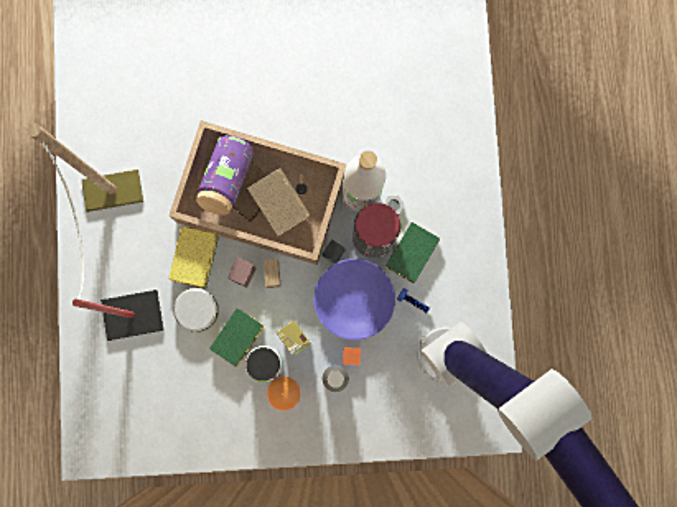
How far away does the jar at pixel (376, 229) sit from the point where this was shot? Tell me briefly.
Estimated at 1.43 metres.
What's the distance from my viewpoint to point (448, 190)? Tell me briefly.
Estimated at 1.59 metres.
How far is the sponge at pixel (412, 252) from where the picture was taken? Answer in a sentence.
Its depth is about 1.55 metres.
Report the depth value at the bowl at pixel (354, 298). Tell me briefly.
Maybe 1.56 metres.
